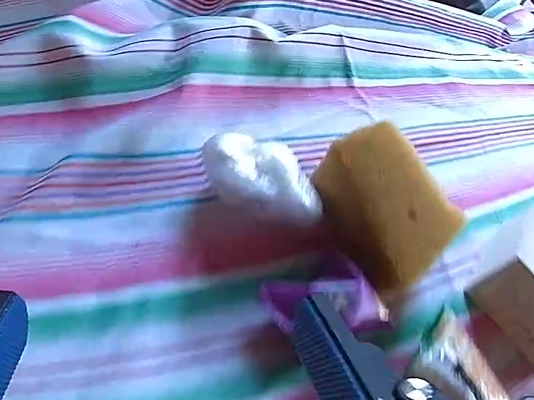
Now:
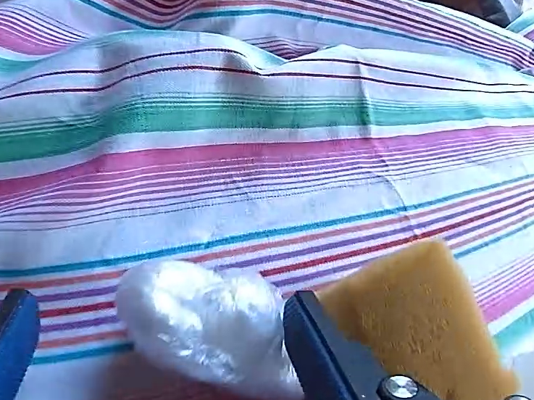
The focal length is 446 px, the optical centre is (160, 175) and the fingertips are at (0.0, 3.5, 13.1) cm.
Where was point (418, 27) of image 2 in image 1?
[395, 14]
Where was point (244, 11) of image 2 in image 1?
[261, 5]
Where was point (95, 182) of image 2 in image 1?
[177, 102]
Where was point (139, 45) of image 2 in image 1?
[197, 24]
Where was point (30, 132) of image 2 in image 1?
[132, 75]
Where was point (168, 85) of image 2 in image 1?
[217, 47]
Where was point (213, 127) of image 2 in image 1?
[247, 74]
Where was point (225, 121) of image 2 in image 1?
[254, 71]
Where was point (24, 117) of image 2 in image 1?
[128, 66]
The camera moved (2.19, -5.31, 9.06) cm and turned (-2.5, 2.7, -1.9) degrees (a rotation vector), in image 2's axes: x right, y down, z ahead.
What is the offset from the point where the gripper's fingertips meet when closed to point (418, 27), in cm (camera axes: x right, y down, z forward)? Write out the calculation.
In image 1: (395, 14)
Lens distortion: too large to triangulate
Depth by eye ≈ 24.8 cm
Right of the camera ≈ 17.2 cm
Down from the camera ≈ -9.8 cm
From the fingertips = (right, down, depth) - fingertips = (17.2, -9.8, 24.8) - (0.0, 3.5, 13.1) = (17.2, -13.3, 11.7) cm
Between the fingers? no
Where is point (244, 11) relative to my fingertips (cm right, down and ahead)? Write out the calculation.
In image 1: (261, 5)
Lens distortion: too large to triangulate
Depth by eye ≈ 20.2 cm
Right of the camera ≈ 4.1 cm
Down from the camera ≈ -7.9 cm
From the fingertips = (right, down, depth) - fingertips = (4.1, -7.9, 20.2) - (0.0, 3.5, 13.1) = (4.1, -11.4, 7.1) cm
Between the fingers? no
